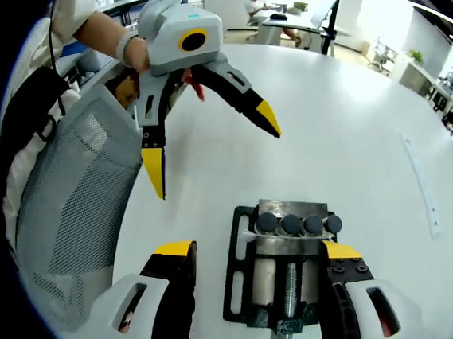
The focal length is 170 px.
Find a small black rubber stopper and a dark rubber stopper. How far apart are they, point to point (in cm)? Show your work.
Small black rubber stopper: at (333, 223), depth ≈ 14.6 cm
Dark rubber stopper: at (266, 224), depth ≈ 14.5 cm
Difference across the image ≈ 6.8 cm
Depth difference = 14.6 - 14.5 = 0.1 cm
Total distance = √(difference across the image² + depth difference²) = √(6.8² + 0.1²) = 6.8 cm
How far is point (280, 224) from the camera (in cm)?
16.1
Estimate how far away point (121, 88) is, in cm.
112.7
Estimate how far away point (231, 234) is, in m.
0.196
